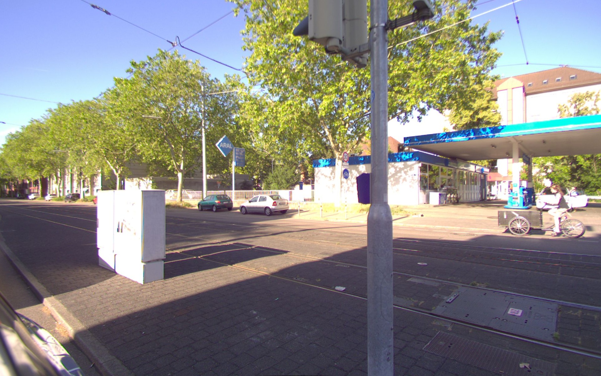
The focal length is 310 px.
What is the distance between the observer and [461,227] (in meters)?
13.6

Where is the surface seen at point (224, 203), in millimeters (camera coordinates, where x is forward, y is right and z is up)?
(25664, -5822, -1286)

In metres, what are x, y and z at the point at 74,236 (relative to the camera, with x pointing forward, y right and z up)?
(10.27, -7.30, -1.58)

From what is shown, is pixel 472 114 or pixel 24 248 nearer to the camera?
pixel 24 248

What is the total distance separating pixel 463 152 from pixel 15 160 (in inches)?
2873

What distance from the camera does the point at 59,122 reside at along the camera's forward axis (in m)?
49.7

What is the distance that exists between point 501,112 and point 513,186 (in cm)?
1201

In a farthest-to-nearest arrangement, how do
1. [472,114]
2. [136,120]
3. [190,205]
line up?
[472,114] > [190,205] > [136,120]

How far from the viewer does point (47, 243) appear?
8821 millimetres

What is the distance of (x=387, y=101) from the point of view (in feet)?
6.16

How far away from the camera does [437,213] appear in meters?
18.6

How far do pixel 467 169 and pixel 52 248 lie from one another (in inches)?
1390

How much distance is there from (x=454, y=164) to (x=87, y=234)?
28.4 m

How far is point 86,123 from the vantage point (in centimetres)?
3718

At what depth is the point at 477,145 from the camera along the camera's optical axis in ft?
76.9

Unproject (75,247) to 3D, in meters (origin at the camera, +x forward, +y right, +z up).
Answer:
(8.09, -5.72, -1.51)

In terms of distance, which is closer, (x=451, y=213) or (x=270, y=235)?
(x=270, y=235)

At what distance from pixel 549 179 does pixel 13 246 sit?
52.2 m

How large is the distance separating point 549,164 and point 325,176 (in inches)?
1463

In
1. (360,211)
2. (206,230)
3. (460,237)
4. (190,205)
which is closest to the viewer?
(460,237)

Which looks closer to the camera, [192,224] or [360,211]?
[192,224]

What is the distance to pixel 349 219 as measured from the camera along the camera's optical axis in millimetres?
17623

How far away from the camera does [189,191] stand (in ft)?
144
